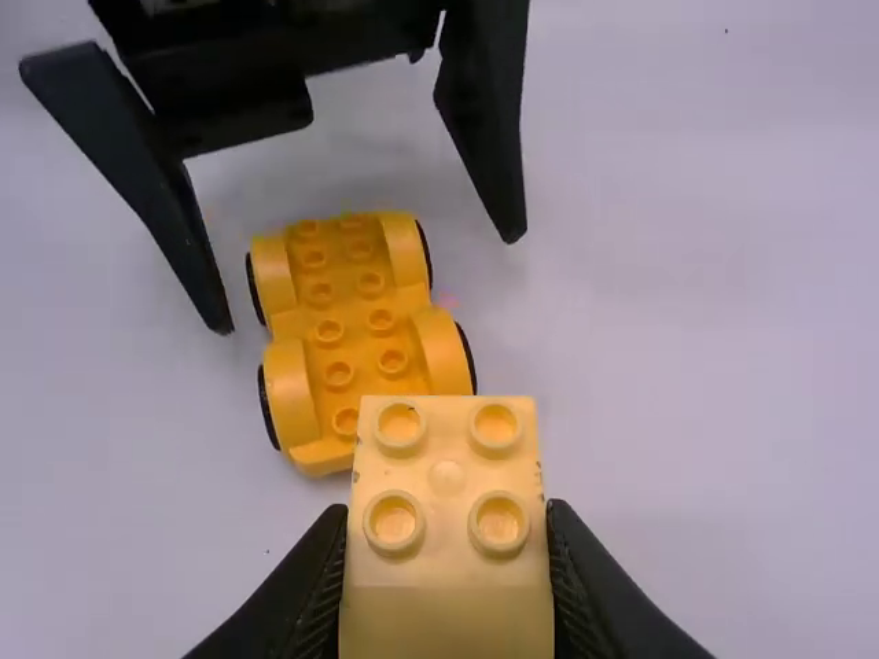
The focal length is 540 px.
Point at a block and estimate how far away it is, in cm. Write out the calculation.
Position in the image: (447, 562)
Edge pixels: (348, 527), (544, 527)
Apparent span = 544 − 348 = 196 px
Physical span ≈ 3.1 cm
Distance = focal length × physical span / apparent span = 540 × 3.1 / 196 = 8.5 cm
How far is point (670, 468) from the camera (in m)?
0.164
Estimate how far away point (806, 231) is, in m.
0.229
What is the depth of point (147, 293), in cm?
20.5
